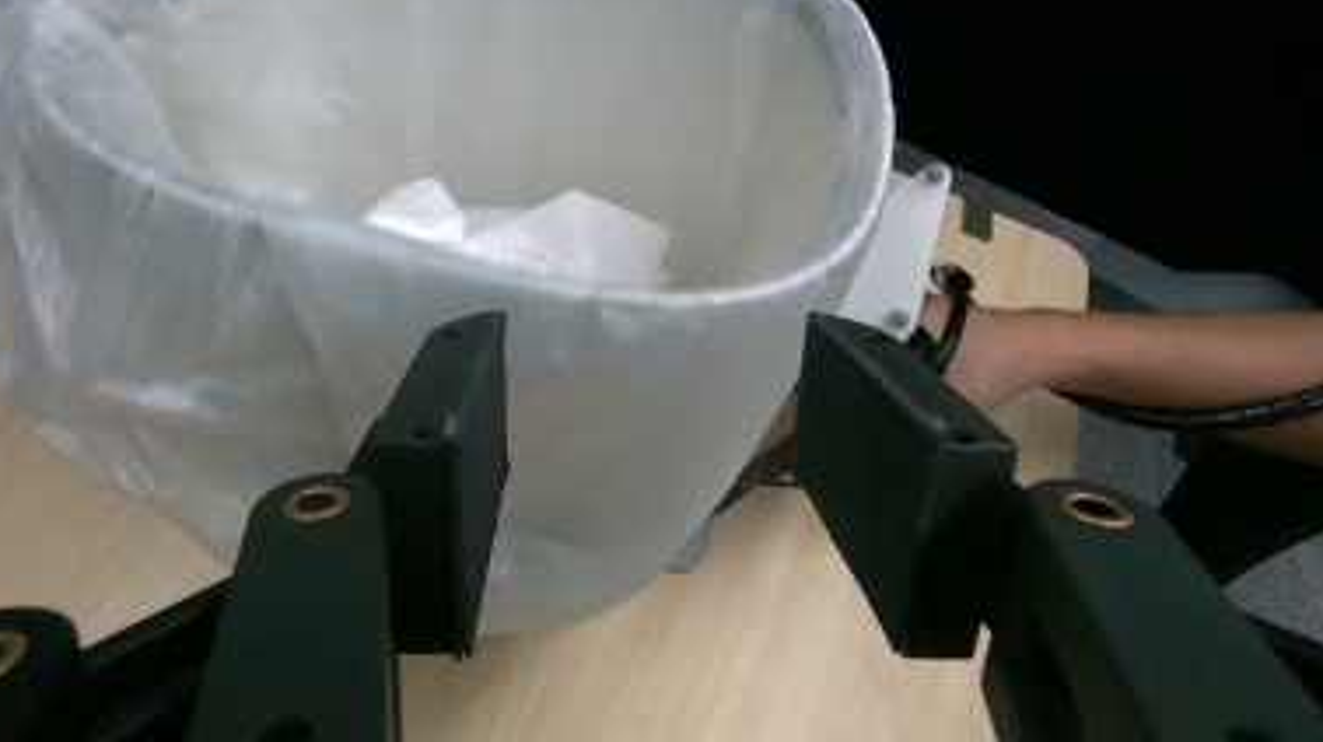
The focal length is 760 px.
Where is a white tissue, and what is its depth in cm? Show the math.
Location: (575, 239)
Edge pixels: (379, 201), (662, 248)
Apparent span = √((662 − 379)² + (248 − 201)²) = 287 px
Actual span ≈ 11.3 cm
Distance = focal length × actual span ÷ apparent span = 760 × 11.3 ÷ 287 = 29.9 cm
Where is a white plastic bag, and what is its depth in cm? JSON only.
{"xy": [225, 64], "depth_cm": 21.7}
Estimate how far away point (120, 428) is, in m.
0.185
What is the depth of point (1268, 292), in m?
1.330
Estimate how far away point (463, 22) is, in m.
0.282
